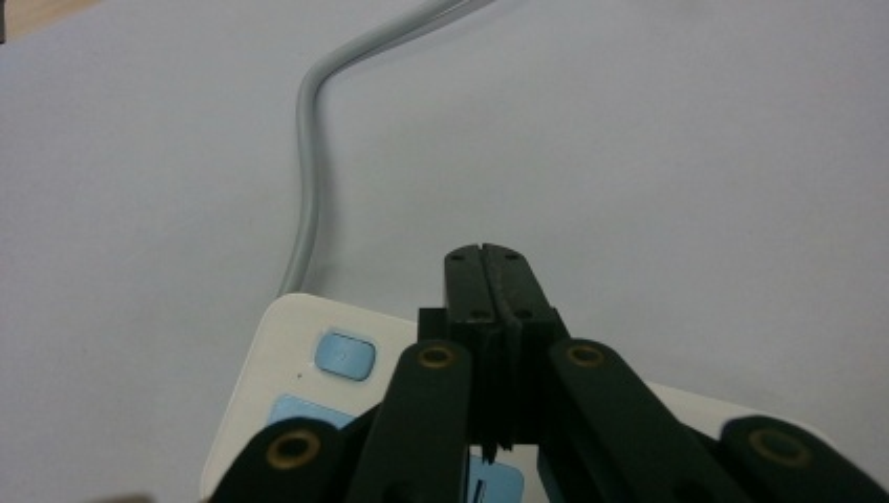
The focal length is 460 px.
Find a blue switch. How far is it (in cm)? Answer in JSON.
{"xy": [344, 353], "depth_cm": 13.7}
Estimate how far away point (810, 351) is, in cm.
14.6
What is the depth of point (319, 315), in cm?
14.3
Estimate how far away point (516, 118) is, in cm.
19.1
